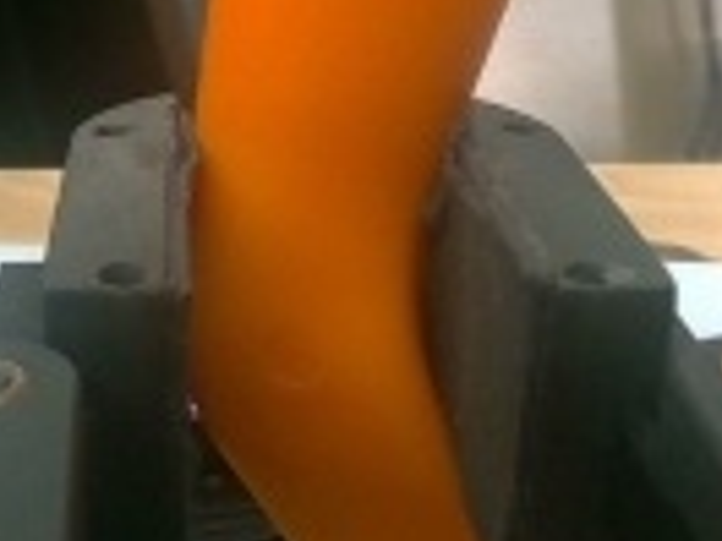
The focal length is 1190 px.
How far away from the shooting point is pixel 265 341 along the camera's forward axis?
0.095 m

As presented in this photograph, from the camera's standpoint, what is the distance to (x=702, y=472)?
72 millimetres

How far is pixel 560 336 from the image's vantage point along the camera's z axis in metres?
0.079

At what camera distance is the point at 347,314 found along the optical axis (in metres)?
0.095

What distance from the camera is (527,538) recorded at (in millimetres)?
85

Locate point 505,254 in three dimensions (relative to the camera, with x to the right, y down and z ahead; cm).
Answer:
(1.0, -0.1, 8.4)

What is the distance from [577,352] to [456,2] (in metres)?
0.027

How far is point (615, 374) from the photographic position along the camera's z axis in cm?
8.0

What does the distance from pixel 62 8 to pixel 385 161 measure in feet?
4.803

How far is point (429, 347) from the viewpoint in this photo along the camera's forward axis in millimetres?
100

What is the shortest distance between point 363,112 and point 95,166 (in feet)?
0.071

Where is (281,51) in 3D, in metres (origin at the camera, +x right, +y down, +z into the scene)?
(-0.006, -0.016, 0.087)

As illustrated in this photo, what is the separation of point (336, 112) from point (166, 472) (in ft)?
0.095

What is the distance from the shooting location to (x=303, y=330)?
3.73 inches

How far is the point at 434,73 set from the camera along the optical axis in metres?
0.089

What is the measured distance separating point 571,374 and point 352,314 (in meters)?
0.021

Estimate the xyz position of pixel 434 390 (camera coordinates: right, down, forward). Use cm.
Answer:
(0.6, 1.0, 10.0)
